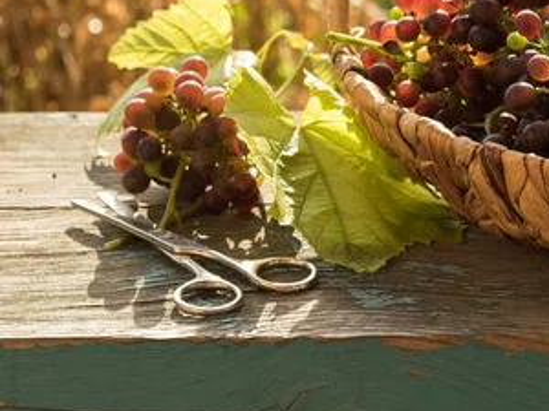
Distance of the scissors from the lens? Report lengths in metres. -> approximately 1.27 m
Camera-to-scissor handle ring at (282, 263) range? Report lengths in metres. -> approximately 1.30 m
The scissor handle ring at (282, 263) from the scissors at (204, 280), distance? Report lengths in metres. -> approximately 0.05 m
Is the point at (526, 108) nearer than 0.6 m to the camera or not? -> no
